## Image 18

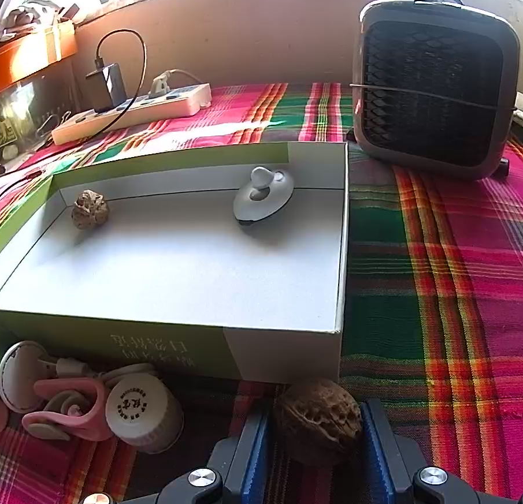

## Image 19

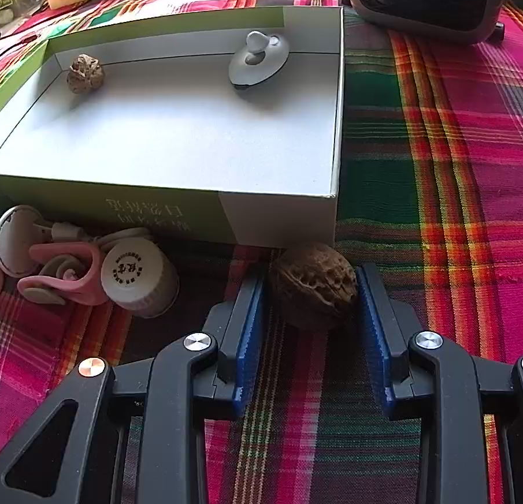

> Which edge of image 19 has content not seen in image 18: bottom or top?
bottom
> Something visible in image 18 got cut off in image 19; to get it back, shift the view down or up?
up
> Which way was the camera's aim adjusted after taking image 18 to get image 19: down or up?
down
